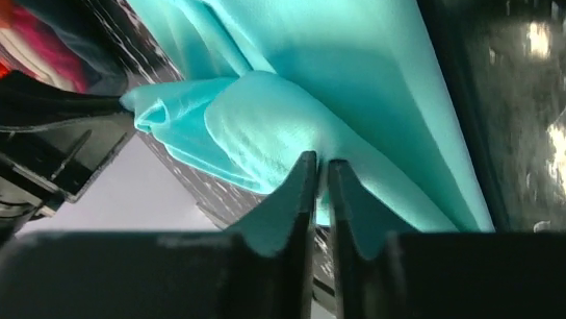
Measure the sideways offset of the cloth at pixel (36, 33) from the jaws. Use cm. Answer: Left 29.1 centimeters.
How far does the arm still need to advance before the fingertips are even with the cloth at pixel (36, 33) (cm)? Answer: About 23.7 centimeters.
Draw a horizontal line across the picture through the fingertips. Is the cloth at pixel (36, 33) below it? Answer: No.
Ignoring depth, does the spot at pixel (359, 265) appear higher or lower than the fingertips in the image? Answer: Lower.
